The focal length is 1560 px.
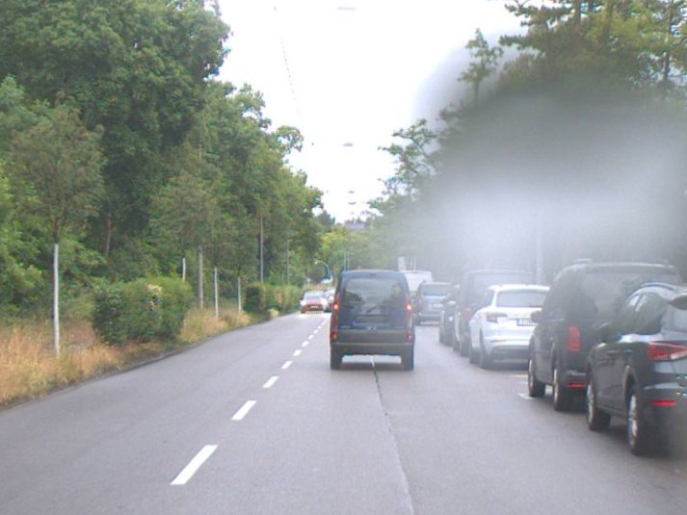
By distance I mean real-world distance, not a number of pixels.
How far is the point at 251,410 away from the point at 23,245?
1191 inches

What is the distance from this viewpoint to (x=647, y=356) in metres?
14.4

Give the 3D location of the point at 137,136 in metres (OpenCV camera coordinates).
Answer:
(-8.67, -4.88, 65.84)

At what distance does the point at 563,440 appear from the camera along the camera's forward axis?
15.7m

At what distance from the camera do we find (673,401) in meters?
13.8

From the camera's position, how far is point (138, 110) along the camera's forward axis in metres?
66.2

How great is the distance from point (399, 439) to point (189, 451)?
219 cm

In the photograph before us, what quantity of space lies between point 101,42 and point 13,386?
42489 millimetres

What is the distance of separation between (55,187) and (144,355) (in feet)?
27.1

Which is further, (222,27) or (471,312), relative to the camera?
(222,27)

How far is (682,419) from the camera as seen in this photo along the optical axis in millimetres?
13801

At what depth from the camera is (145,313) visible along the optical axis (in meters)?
34.8

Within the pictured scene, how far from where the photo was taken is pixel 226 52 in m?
75.7

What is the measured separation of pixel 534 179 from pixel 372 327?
37.3 m

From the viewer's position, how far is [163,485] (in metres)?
11.9

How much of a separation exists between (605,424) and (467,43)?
58.3 metres

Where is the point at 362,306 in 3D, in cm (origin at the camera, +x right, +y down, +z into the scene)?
(36, 86, 2875)

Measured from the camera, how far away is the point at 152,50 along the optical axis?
6663 centimetres

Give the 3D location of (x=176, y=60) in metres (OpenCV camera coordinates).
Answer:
(-7.25, -8.19, 68.15)
